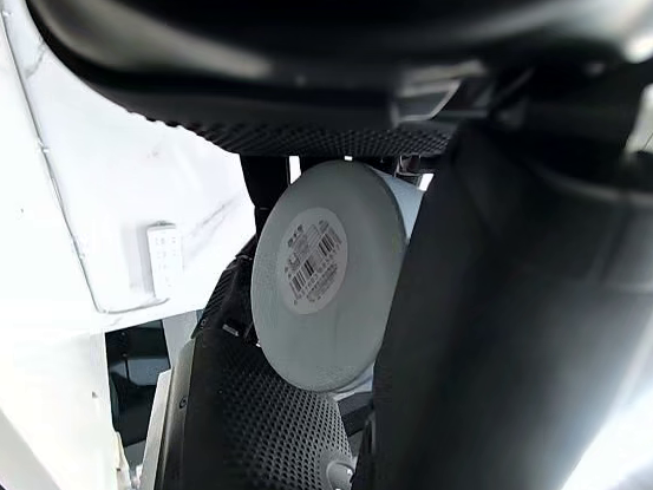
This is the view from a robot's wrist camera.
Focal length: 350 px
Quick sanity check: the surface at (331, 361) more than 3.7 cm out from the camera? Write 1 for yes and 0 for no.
1
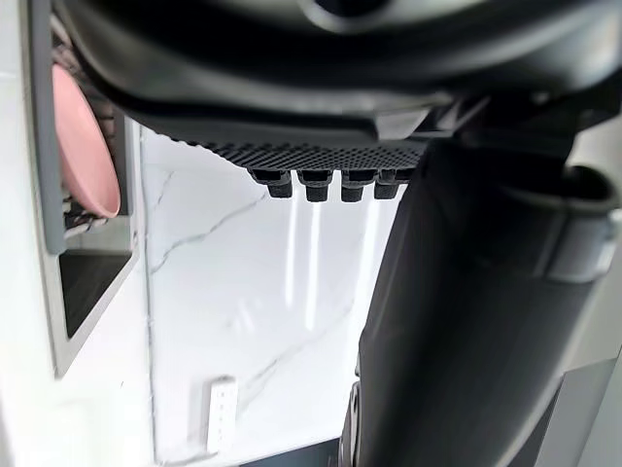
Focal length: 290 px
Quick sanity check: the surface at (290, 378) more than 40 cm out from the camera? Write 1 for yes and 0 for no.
1
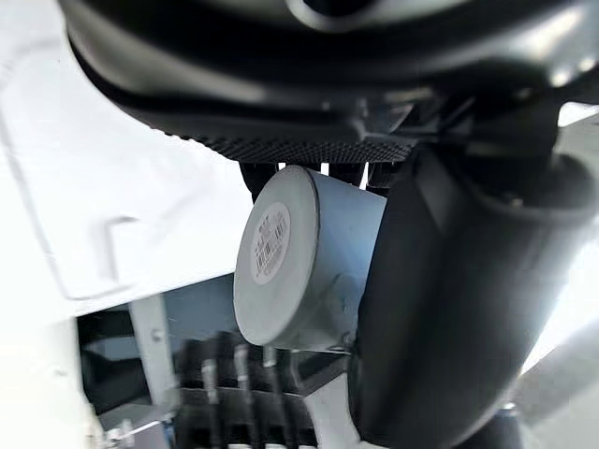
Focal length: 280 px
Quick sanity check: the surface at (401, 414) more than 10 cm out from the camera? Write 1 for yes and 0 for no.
0
